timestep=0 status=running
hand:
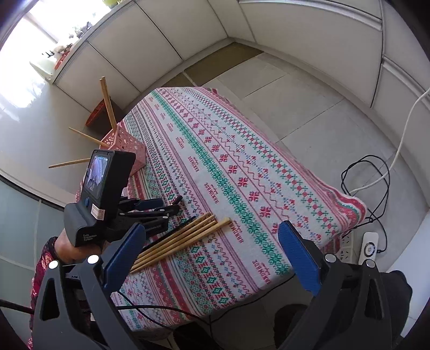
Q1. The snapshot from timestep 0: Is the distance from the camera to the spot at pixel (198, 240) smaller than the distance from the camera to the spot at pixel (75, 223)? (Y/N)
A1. N

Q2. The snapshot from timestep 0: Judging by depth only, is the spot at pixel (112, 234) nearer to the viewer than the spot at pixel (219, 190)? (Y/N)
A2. Y

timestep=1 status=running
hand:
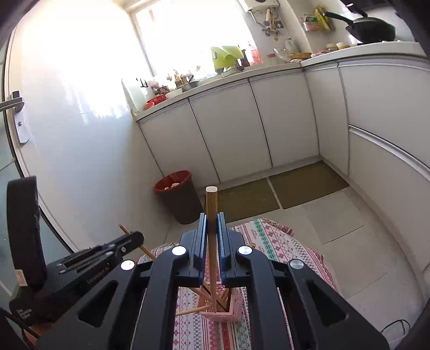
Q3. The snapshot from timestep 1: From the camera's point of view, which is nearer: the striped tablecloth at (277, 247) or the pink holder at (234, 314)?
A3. The pink holder

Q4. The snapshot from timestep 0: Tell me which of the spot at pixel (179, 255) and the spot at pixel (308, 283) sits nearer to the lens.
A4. The spot at pixel (308, 283)

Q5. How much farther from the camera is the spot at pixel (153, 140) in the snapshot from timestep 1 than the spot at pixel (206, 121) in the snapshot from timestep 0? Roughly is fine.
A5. 78 cm

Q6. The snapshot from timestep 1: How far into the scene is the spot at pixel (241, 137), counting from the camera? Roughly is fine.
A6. 107 cm

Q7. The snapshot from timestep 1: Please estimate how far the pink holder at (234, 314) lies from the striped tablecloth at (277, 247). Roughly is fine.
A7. 24 cm

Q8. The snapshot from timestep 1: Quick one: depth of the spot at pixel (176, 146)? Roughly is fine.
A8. 112 cm

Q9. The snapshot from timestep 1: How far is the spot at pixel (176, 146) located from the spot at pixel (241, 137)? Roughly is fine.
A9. 44 cm

